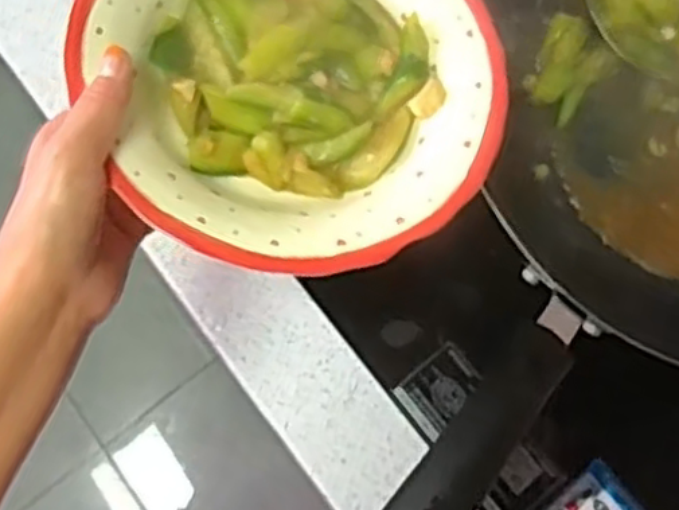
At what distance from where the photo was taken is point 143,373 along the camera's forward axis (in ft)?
4.830

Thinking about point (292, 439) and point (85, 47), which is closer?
point (85, 47)

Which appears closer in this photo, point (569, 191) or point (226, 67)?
point (226, 67)

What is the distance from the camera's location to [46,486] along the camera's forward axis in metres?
1.321

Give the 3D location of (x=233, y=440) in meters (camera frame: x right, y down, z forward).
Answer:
(-0.160, 0.268, 1.343)

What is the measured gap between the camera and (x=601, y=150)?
1.896 ft

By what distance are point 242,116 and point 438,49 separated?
10.7 centimetres

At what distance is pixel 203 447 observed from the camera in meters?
1.389

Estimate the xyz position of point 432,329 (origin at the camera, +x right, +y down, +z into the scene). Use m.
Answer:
(0.062, 0.048, 0.611)

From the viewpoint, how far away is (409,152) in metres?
0.422

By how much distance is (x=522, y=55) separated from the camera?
573 millimetres

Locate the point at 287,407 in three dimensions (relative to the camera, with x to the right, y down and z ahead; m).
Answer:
(-0.036, 0.099, 0.604)

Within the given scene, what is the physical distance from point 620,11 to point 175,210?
0.337m

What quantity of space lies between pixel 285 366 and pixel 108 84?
0.289 m

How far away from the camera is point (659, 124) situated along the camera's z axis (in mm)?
583

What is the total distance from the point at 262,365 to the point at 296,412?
0.124 ft

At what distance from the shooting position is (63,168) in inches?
13.88

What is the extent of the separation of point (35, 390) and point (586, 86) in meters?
0.400

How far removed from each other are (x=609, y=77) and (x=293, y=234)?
11.91 inches

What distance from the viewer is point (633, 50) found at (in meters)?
0.562

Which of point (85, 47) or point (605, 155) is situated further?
point (605, 155)
